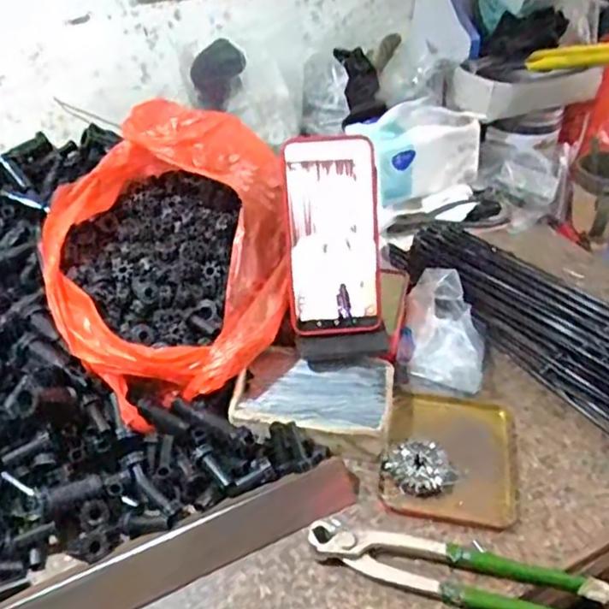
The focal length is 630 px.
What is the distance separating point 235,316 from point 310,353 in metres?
0.08

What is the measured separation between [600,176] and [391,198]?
265 millimetres

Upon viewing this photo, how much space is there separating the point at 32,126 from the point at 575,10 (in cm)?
76.4

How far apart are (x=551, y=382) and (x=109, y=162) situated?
45.0cm

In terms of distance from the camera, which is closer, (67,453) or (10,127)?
(67,453)

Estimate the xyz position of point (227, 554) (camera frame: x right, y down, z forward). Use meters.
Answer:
(-0.056, 0.180, 0.455)

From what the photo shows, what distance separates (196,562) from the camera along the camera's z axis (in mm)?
448

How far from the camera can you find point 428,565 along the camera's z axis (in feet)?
1.45

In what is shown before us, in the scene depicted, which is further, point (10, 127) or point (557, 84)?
point (557, 84)

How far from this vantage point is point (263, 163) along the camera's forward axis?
1.876ft

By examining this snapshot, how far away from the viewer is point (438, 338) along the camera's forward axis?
0.57 meters

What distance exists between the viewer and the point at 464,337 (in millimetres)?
558

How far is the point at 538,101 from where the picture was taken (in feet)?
2.77

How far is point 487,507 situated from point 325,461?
0.418ft

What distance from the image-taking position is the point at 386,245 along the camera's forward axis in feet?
2.33

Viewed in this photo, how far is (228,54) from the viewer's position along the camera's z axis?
0.68 meters

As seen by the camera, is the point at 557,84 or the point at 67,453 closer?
the point at 67,453

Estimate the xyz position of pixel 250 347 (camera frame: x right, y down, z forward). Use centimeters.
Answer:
(-4.3, 3.5, 50.5)

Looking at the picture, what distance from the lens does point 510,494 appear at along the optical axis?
0.49 metres

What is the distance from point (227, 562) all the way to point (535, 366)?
12.86 inches

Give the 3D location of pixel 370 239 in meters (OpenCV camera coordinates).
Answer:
(0.056, -0.055, 0.534)

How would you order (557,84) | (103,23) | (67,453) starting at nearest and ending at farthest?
1. (67,453)
2. (103,23)
3. (557,84)

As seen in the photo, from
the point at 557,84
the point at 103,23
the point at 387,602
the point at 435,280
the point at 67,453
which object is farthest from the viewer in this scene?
the point at 557,84
